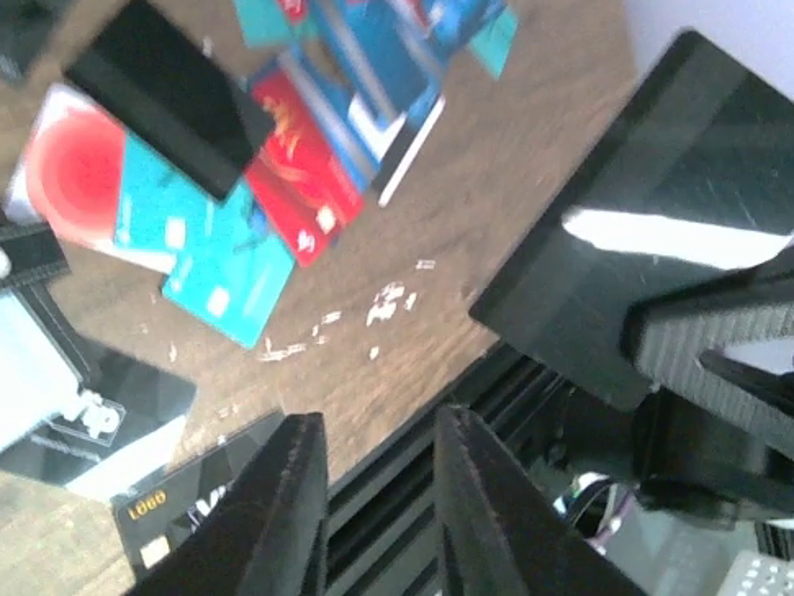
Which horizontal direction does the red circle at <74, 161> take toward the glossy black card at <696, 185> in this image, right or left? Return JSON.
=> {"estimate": "right"}
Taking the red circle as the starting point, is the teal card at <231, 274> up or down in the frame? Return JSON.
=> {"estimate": "down"}
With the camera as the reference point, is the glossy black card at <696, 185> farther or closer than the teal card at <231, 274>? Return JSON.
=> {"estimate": "closer"}
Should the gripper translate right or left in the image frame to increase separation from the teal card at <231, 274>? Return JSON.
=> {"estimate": "right"}
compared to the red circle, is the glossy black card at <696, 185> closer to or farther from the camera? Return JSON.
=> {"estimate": "closer"}
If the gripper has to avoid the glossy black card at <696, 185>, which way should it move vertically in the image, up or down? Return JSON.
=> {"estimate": "down"}
